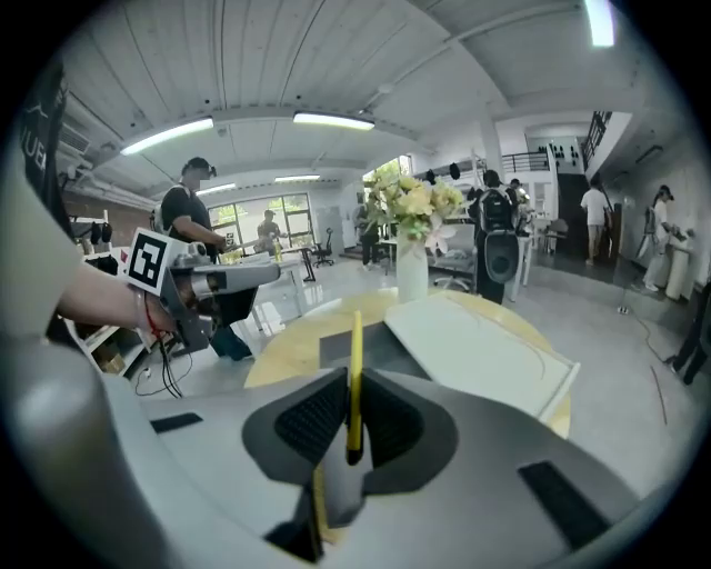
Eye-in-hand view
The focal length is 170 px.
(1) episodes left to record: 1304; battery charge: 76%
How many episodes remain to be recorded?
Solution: There are 1304 episodes left to record.
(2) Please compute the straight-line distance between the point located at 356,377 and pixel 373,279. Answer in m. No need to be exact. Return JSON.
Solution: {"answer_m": 3.0}
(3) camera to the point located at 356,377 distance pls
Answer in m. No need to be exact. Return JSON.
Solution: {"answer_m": 0.1}
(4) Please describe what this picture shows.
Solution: A wide-angle view from a gripper holding a thin yellow object shows a round table with a vase of flowers and a white tray, in a bright workshop where several people are standing.
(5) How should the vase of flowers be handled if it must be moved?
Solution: Grip the vase body gently, keeping it upright.
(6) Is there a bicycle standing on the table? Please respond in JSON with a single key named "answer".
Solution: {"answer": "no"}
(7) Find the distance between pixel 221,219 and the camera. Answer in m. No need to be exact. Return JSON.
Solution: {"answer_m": 3.9}
